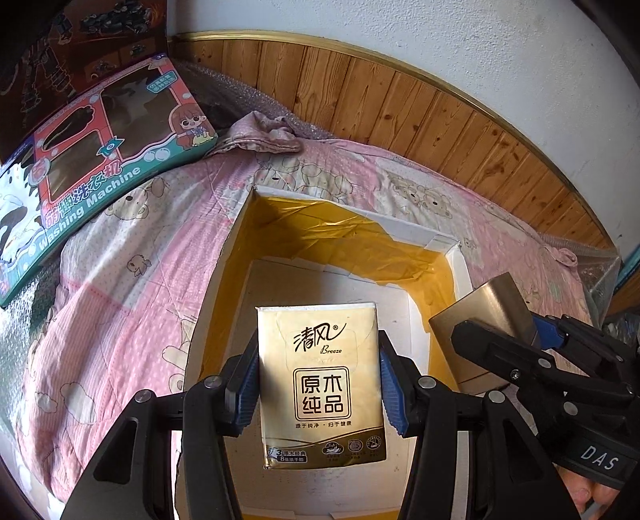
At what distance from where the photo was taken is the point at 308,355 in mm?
98

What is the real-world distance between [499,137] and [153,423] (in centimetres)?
67.2

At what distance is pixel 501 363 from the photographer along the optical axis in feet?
0.26

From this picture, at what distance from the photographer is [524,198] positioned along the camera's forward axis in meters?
0.49

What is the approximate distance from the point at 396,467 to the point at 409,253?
254 mm

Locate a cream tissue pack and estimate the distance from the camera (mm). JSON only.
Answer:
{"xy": [320, 383], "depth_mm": 93}

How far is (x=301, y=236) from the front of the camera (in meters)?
0.26

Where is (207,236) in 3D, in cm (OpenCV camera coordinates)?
(-15.5, -4.8, 31.4)

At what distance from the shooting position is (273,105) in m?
0.43

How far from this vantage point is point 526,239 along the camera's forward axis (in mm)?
536

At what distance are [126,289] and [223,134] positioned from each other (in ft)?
1.04

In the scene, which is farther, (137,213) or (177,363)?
(137,213)

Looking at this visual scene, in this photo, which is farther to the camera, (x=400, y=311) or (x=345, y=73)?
(x=345, y=73)

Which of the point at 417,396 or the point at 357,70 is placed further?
the point at 357,70

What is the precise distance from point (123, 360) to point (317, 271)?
27.0cm

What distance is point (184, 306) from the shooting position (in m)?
0.26

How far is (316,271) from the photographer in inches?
12.41

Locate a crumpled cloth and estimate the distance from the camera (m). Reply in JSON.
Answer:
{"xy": [260, 133], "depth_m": 0.371}

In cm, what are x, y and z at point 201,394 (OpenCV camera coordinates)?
(-4.1, 4.2, 6.9)
